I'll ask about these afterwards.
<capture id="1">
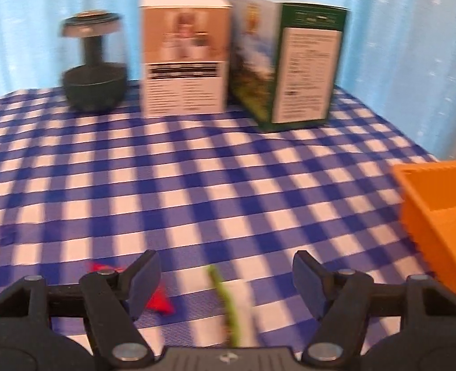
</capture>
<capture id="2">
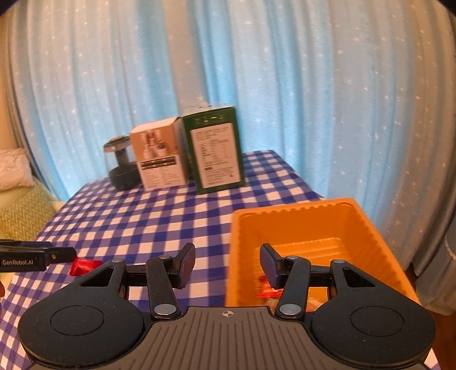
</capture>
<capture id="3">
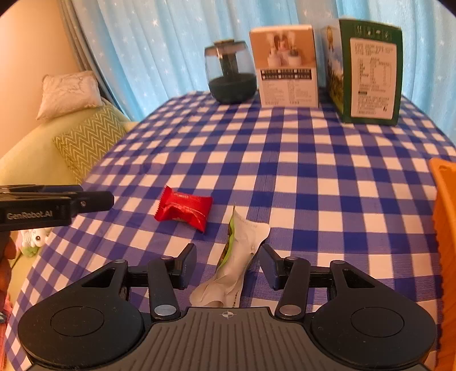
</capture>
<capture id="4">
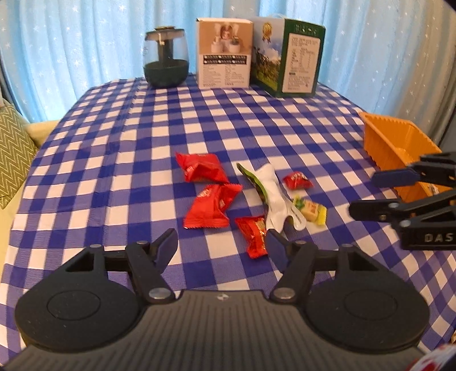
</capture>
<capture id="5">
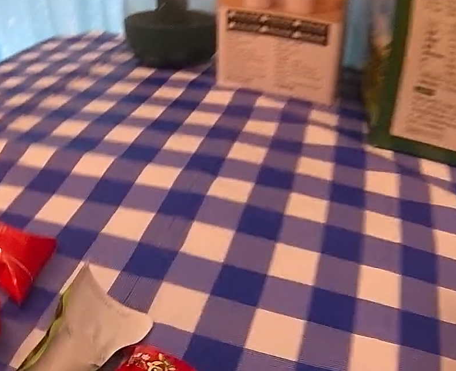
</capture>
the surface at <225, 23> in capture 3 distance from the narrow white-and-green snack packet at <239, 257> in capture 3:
796 mm
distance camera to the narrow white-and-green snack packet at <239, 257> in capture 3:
198 mm
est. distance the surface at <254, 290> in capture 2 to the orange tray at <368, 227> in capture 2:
192 mm
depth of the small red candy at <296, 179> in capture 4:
264 mm
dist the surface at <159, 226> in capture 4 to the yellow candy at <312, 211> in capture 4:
176 mm
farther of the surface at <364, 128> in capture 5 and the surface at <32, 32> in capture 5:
the surface at <32, 32> in capture 5
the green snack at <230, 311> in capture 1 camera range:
268 mm
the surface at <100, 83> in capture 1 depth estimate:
497 mm
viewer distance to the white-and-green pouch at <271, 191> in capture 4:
239 mm
